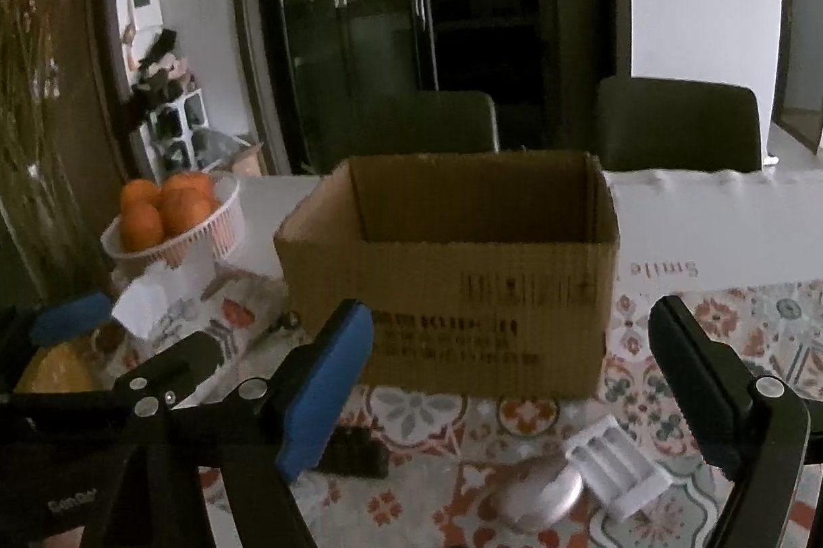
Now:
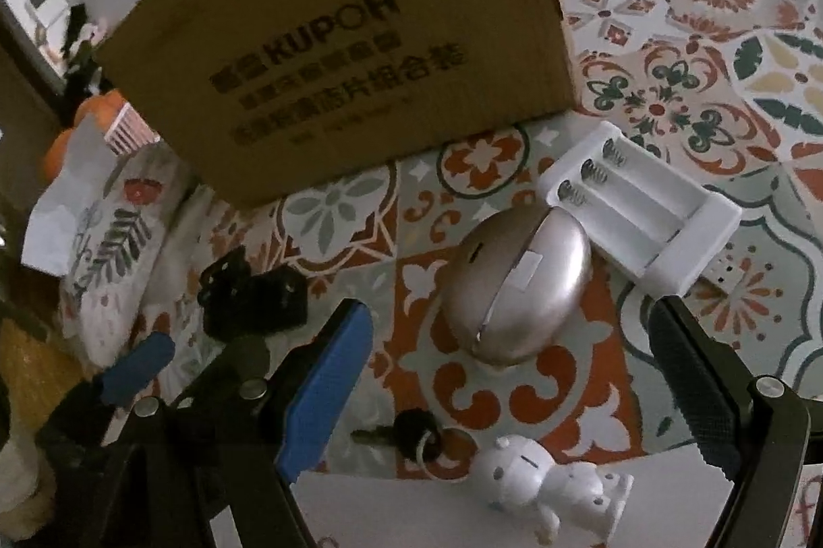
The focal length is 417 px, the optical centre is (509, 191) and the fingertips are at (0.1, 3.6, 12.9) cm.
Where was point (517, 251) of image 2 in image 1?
[546, 481]
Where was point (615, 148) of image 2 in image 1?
[611, 432]
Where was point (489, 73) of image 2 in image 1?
[550, 372]
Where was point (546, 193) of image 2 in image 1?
[565, 451]
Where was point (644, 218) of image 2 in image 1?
[617, 475]
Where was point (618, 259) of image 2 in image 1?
[596, 493]
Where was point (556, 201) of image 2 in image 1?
[570, 456]
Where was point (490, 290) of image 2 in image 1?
[525, 497]
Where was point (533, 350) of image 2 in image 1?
[538, 529]
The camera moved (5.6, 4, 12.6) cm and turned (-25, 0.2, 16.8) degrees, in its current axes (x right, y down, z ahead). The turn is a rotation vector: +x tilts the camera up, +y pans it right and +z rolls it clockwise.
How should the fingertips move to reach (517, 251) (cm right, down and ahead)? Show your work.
In image 1: (546, 481)
Lens distortion: too large to triangulate
Depth ≈ 14.0 cm
Right of the camera = (x - centre x) · depth / focal length = (517 - 509) · 14.0 / 417 = 0.3 cm
Down from the camera = (y - centre y) · depth / focal length = (251 - 191) · 14.0 / 417 = 2.0 cm
From the fingertips = (right, down, depth) - fingertips = (0.3, 2.0, 14.0) - (0.1, 3.6, 12.9) = (0.2, -1.6, 1.1) cm
Would the fingertips close on that exact spot? maybe
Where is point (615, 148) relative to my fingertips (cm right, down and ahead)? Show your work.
In image 1: (611, 432)
Lens distortion: too large to triangulate
Depth ≈ 17.5 cm
Right of the camera ≈ 4.6 cm
Down from the camera ≈ -1.8 cm
From the fingertips = (right, down, depth) - fingertips = (4.6, -1.8, 17.5) - (0.1, 3.6, 12.9) = (4.5, -5.4, 4.6) cm
Would the fingertips close on that exact spot? no
